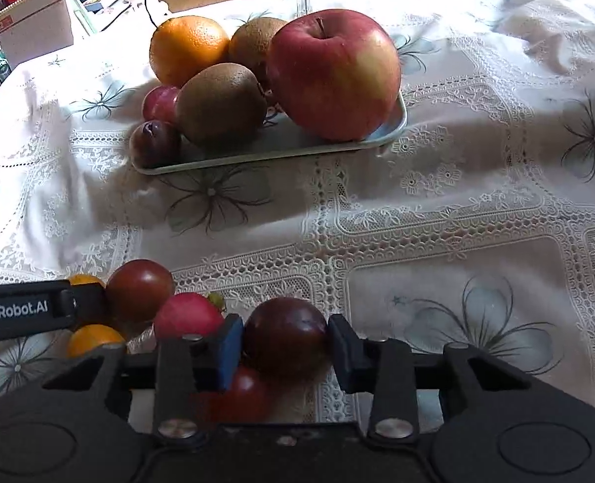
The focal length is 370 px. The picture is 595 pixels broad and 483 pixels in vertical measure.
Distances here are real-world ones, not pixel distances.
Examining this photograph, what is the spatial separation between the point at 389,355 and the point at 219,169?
174 millimetres

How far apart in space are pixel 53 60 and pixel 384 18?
1.380 ft

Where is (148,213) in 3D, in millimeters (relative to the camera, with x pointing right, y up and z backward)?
(-101, 19, -236)

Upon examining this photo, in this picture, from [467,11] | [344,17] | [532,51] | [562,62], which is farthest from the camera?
[467,11]

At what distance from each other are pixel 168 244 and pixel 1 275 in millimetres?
145

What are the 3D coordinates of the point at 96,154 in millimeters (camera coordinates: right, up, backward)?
(-156, 67, -250)

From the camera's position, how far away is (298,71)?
17.4 cm

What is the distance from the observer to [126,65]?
0.335m

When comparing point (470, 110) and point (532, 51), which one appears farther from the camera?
point (532, 51)

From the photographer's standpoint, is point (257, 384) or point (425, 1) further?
point (425, 1)

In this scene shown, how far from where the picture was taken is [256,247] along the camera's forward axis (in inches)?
8.08

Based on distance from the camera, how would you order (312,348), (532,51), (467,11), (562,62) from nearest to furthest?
1. (312,348)
2. (562,62)
3. (532,51)
4. (467,11)

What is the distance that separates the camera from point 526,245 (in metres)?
0.167

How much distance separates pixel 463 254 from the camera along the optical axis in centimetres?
17.5

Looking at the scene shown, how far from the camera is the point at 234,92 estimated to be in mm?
210

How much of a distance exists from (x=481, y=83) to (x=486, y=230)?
0.108 m

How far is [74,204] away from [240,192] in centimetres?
13.6

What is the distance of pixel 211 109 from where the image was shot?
212 millimetres

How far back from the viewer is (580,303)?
14.4 cm

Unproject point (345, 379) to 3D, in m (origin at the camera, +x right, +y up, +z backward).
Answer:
(0.013, -0.037, -0.093)

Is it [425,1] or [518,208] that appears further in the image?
[425,1]

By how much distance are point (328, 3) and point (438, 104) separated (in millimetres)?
227

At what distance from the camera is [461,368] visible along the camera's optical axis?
75 millimetres
